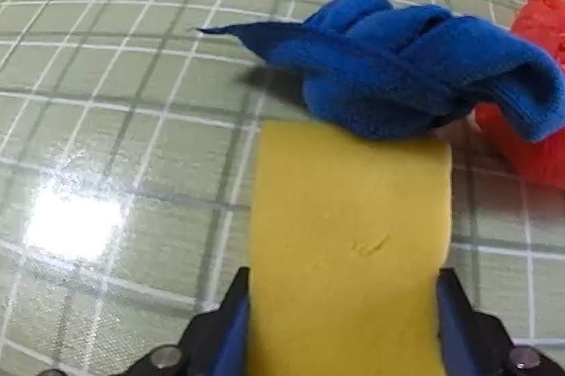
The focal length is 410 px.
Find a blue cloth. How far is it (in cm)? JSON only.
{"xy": [382, 71], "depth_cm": 11.9}
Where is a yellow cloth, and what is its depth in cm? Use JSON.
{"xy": [349, 218], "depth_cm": 11.8}
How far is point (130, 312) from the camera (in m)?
0.114
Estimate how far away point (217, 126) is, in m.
0.152
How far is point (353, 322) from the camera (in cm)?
10.7
